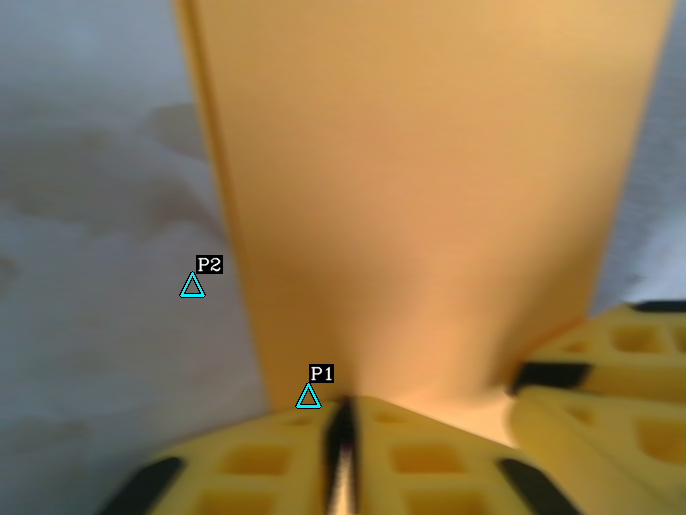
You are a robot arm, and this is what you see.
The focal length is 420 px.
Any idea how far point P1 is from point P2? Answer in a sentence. A string stretched from point P1 to point P2 would measure 1.4 inches.
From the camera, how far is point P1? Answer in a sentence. In camera coordinates, point P1 has a depth of 3.3 inches.
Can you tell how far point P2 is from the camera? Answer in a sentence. Point P2 has a depth from the camera of 2.5 inches.
